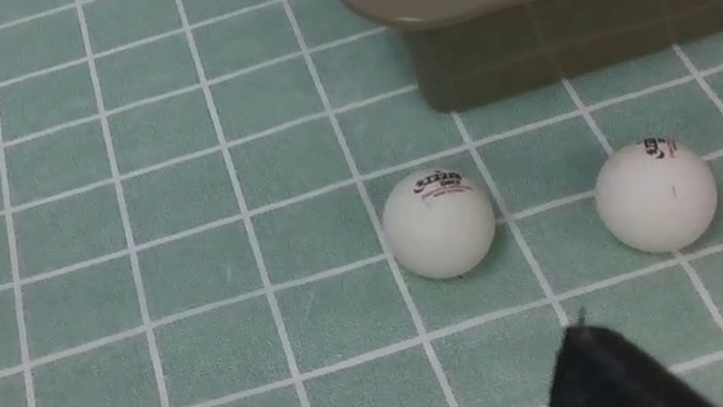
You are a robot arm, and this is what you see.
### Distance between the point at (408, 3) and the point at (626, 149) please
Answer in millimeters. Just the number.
94

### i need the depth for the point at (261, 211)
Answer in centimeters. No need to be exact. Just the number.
47

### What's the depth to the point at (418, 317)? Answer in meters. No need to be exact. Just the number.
0.43

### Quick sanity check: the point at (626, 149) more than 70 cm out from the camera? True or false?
False

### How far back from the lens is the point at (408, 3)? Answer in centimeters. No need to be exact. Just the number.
40

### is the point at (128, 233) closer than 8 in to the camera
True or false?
False

